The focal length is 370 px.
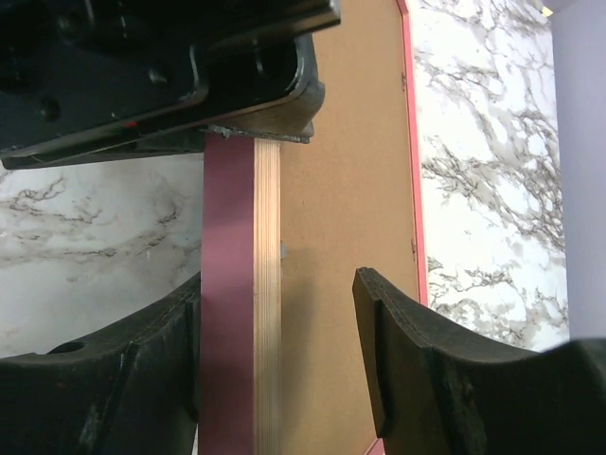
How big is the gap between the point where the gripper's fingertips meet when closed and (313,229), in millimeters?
58

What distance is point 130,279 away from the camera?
268 mm

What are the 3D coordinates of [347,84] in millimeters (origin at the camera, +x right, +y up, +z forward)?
(31, 106, 273)

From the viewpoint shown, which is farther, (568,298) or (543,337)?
(568,298)

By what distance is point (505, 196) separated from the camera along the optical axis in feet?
1.74

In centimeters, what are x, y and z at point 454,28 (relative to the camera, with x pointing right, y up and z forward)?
(21.1, 28.3, 52.0)

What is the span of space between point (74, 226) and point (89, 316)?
0.206ft

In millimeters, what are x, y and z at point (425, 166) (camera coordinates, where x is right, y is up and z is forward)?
(145, 76, 448)

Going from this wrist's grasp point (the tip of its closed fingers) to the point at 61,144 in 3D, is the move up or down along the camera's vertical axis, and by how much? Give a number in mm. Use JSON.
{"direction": "up", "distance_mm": 33}

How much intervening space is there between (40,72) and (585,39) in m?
0.86

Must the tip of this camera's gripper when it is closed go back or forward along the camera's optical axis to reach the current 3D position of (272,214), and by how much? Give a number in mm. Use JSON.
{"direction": "back", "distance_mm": 33}

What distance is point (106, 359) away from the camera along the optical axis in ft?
0.21

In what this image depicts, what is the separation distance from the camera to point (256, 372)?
0.354 ft

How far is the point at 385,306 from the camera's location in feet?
0.33

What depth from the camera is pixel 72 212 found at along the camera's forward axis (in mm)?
255

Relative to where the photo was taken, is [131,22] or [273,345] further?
[273,345]

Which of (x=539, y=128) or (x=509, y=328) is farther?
(x=539, y=128)

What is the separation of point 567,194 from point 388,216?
1.573 feet

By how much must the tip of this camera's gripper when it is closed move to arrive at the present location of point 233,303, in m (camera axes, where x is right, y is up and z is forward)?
(-0.015, -0.002, -0.040)

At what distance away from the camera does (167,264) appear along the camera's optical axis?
0.926 ft

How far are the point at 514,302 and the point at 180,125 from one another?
55.5 cm

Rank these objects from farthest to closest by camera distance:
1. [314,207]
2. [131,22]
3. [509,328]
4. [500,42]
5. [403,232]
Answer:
[500,42] > [509,328] > [403,232] > [314,207] > [131,22]

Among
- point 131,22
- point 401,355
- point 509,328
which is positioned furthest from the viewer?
point 509,328

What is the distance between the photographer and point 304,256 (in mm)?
190

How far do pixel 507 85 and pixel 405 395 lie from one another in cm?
63.2

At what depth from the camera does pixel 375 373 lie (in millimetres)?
113

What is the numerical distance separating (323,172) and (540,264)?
484 millimetres
